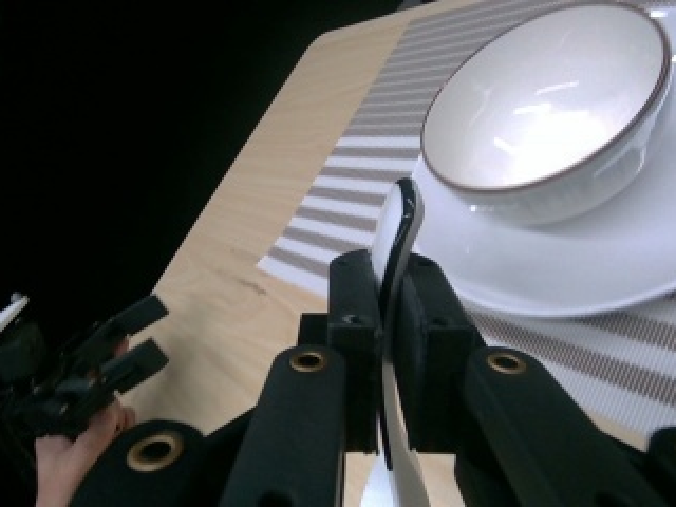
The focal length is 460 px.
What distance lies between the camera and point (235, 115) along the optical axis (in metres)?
1.245

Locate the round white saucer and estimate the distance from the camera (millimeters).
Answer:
[626, 254], 219 millimeters

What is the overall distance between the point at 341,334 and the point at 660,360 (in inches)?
7.34

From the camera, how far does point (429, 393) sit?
72 mm

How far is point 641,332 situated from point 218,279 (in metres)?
0.365

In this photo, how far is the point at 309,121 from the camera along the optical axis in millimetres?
509

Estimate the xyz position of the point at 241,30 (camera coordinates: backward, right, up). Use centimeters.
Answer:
(-121.1, -25.5, 59.2)

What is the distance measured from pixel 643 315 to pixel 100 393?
32.5 centimetres

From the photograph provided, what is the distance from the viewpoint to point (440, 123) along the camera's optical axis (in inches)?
10.35

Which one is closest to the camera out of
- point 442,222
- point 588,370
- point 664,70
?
point 664,70

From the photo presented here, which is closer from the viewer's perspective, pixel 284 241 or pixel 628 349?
pixel 628 349

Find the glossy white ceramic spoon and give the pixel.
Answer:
(396, 227)

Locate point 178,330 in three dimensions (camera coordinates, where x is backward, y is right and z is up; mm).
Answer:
(-465, -162, -78)

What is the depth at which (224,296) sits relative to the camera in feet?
1.446

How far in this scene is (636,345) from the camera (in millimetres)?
205

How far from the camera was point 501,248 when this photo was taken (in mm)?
267

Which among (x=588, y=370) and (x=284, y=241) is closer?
(x=588, y=370)

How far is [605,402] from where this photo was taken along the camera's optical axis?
0.661 feet

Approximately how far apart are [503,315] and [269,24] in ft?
4.074
